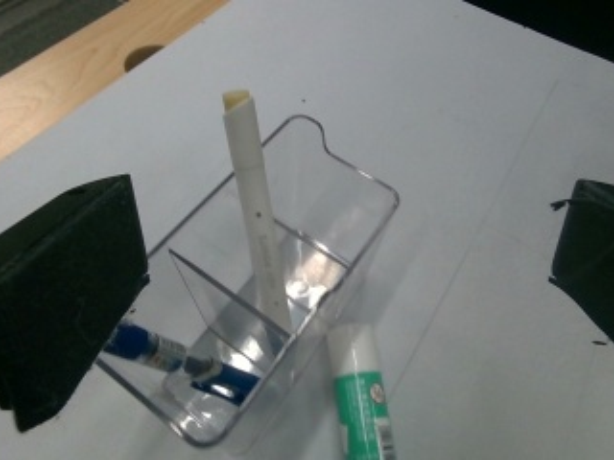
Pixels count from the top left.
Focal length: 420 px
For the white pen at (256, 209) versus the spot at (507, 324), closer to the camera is the white pen at (256, 209).
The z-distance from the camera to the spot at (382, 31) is 39.1 cm.
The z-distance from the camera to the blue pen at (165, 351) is 15.6 cm.
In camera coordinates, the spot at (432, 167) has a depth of 30.9 cm.
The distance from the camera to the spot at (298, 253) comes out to 26.7 cm.
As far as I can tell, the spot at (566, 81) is 36.8 cm from the camera.
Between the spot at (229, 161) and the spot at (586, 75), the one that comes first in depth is the spot at (229, 161).
